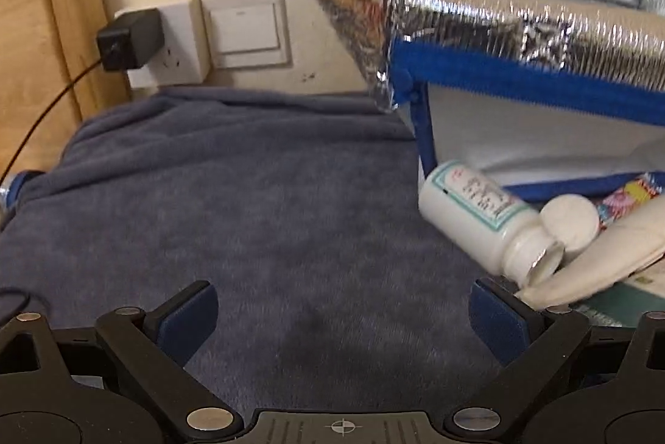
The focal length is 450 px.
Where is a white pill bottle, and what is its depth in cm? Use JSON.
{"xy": [480, 216], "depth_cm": 21.0}
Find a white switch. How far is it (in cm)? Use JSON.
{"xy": [243, 20], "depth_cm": 43.8}
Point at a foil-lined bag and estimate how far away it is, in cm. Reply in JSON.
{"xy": [555, 39], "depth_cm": 17.0}
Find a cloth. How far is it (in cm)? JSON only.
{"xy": [287, 202], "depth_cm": 28.3}
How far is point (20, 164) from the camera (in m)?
0.466
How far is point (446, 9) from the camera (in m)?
0.173
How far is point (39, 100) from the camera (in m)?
0.426
